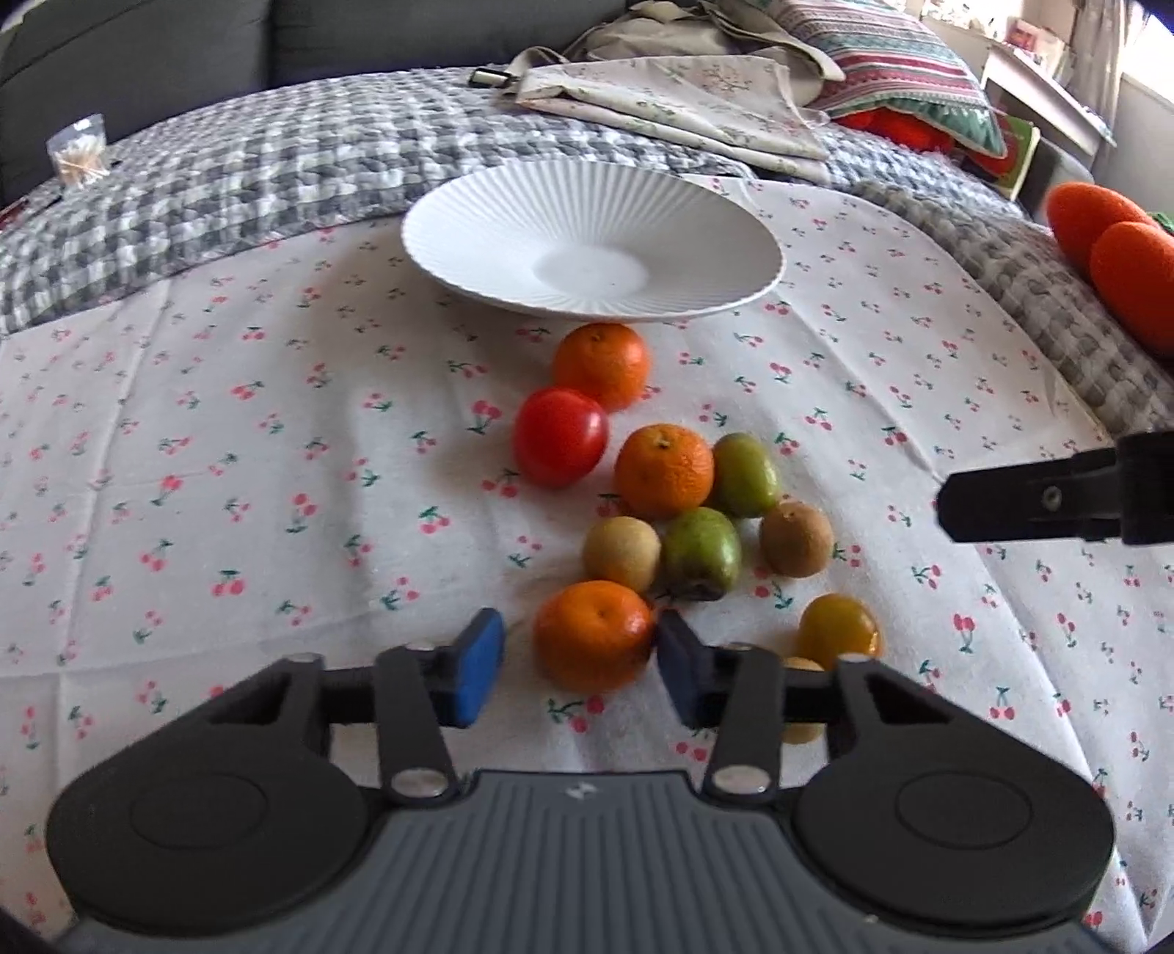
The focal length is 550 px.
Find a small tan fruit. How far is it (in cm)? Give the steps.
Pixel: (621, 552)
Endpoints: (584, 540), (660, 563)
Size in the image = sqrt((660 - 584)^2 + (563 - 540)^2) = 79 px
Real size ≈ 2.6 cm
Depth = focal length * real size / size in the image = 550 * 2.6 / 79 = 18.1 cm
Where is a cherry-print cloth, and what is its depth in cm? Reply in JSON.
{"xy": [219, 441], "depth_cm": 21.6}
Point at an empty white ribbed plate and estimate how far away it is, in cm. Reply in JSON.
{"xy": [469, 212], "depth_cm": 30.3}
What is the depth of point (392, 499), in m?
0.202
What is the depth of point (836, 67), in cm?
44.8
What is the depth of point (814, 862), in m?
0.045
